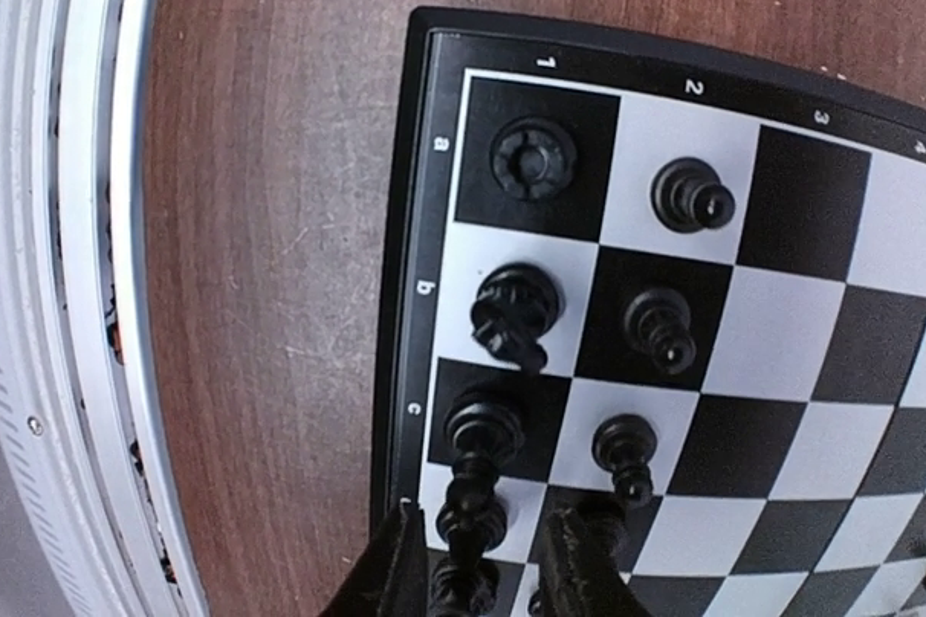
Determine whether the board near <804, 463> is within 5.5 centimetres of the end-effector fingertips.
Nope.

